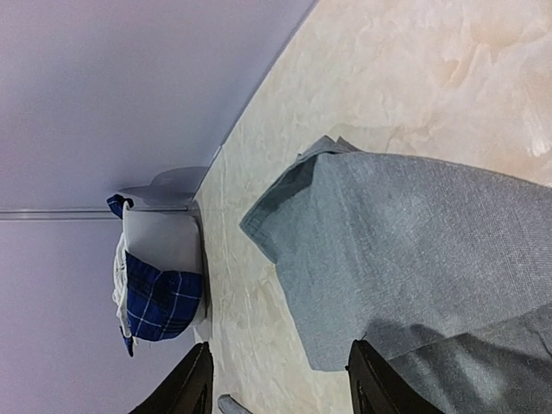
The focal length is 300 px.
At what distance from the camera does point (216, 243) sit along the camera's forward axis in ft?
1.461

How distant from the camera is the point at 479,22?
8.1cm

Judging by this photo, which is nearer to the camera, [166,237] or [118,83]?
[118,83]

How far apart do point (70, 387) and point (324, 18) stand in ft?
3.113

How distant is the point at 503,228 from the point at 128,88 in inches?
13.57

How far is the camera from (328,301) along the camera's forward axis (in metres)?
0.147

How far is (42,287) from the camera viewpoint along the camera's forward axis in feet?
2.004

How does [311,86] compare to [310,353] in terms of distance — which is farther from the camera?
[311,86]

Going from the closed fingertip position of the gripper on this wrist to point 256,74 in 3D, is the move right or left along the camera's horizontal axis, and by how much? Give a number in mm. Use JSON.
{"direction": "left", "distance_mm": 24}

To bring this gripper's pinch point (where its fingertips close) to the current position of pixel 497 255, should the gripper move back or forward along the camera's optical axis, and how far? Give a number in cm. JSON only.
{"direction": "back", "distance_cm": 3.0}

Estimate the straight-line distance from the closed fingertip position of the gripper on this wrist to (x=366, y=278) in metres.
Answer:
0.048

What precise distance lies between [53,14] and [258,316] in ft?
1.143

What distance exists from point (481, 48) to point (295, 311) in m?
0.184

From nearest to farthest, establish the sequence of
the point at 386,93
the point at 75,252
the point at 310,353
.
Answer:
the point at 386,93
the point at 310,353
the point at 75,252

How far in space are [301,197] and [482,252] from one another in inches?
4.97

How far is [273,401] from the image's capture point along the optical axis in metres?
0.262

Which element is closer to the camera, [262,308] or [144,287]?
[262,308]

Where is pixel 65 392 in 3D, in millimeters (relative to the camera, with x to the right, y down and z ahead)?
(-582, 509, 545)

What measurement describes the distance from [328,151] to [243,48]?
17.2 cm

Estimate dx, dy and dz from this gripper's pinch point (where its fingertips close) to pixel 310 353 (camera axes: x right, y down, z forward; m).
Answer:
(0.020, 0.041, 0.078)

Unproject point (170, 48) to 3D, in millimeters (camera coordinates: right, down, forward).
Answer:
(-101, -148, 238)

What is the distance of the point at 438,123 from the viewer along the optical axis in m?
0.108

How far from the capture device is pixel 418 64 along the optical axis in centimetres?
11.4

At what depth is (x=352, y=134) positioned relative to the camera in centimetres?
16.0

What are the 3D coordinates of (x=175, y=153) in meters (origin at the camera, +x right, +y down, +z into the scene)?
(-0.172, -0.088, 0.472)

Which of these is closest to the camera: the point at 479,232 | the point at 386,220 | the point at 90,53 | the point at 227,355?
the point at 479,232

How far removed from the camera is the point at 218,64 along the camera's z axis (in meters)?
0.272
